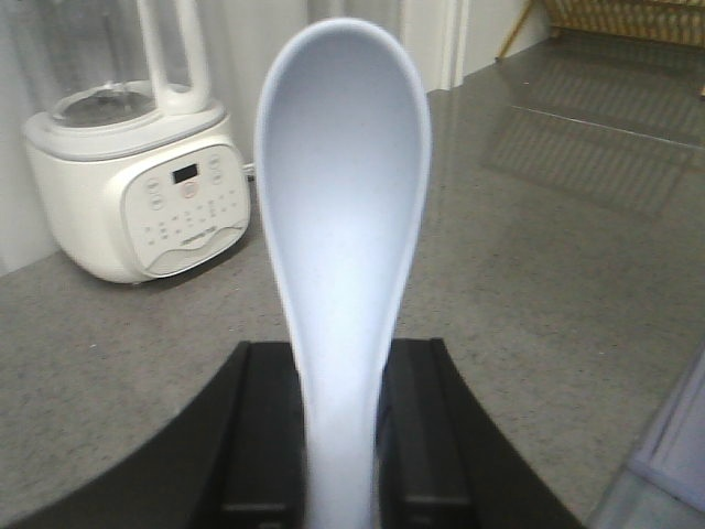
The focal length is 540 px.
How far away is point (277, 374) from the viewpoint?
102mm

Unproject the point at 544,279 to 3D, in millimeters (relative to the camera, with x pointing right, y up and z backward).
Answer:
(238, -44, -630)

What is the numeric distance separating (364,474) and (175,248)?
1.734 ft

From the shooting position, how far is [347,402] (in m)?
0.101

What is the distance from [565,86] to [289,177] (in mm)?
1178

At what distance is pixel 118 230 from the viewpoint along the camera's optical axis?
55.3 centimetres

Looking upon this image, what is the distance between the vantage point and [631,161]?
869 millimetres

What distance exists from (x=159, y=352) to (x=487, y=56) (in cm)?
101.3

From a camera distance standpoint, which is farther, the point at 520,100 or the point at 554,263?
the point at 520,100

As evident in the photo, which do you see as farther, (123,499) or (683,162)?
(683,162)

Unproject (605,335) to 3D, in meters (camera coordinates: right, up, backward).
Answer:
(0.268, -0.095, -0.549)

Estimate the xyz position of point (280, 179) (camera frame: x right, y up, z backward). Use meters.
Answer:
(-0.013, 0.014, -0.119)

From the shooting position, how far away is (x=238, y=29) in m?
0.798

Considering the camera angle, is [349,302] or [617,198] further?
[617,198]

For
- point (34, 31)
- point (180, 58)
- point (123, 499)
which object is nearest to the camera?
point (123, 499)

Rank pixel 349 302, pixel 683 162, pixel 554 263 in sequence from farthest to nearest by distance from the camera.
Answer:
pixel 683 162, pixel 554 263, pixel 349 302

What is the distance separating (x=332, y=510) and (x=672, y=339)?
552 mm

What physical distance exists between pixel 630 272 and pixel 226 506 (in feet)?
2.175

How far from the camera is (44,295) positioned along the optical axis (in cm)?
64.1

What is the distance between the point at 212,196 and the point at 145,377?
203 mm

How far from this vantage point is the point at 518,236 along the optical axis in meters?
0.707

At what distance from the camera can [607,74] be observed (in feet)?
3.967

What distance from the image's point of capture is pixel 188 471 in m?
0.070
